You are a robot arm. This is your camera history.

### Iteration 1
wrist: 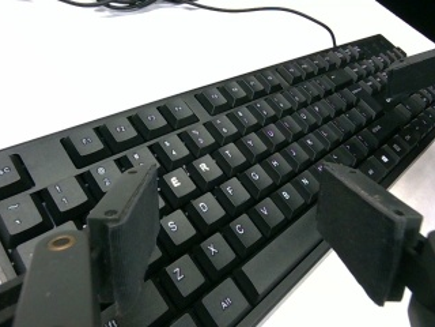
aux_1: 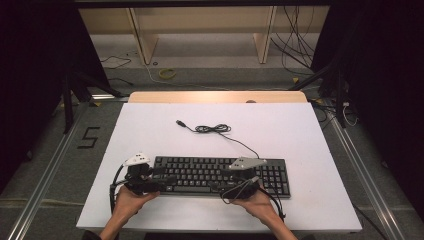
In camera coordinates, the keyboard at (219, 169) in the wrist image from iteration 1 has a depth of 16.2 centimeters.

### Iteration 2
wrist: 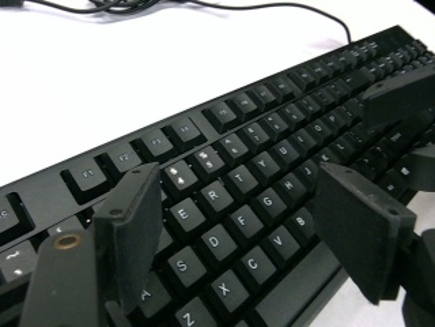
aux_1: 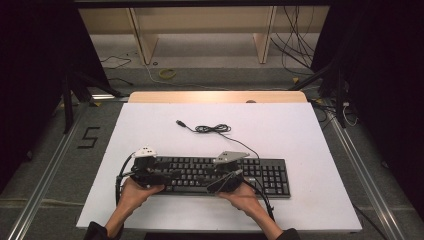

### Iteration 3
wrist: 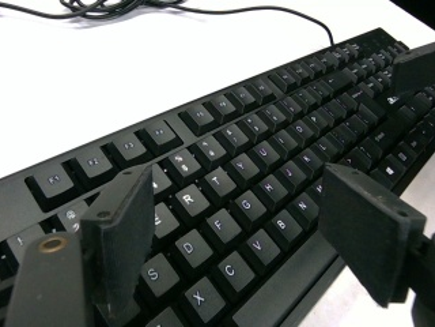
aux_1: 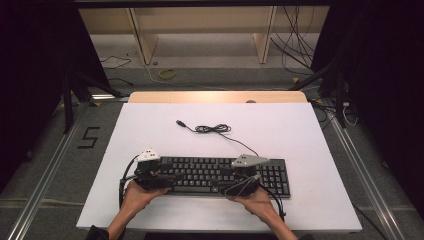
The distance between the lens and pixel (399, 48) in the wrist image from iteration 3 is 32.0 centimeters.
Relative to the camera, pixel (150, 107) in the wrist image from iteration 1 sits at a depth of 17.3 centimeters.
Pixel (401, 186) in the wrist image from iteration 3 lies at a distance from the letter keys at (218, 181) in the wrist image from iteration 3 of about 13.6 centimeters.
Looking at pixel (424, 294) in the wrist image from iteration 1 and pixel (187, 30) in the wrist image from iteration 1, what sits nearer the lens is pixel (424, 294) in the wrist image from iteration 1.
